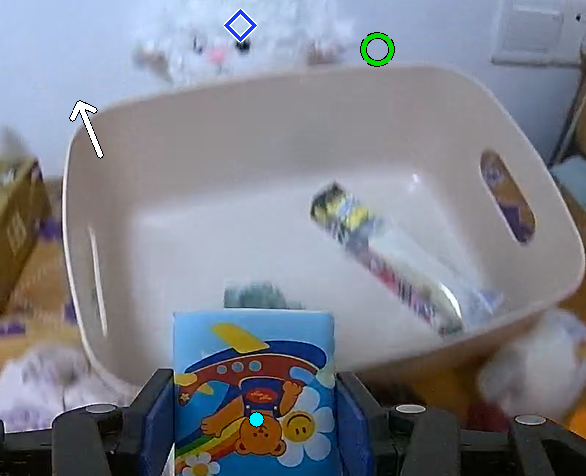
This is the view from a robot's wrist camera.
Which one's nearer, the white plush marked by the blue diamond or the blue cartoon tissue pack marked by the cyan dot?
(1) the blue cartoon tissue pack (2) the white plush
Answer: (1)
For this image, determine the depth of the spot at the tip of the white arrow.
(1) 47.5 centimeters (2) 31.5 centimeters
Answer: (1)
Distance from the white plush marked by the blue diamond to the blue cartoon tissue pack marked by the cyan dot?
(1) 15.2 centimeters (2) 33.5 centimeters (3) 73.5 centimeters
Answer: (2)
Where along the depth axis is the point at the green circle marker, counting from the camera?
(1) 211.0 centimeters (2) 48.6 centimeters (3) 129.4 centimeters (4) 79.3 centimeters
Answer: (2)
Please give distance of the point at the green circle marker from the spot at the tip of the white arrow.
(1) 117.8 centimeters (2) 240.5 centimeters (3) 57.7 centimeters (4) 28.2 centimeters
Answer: (4)
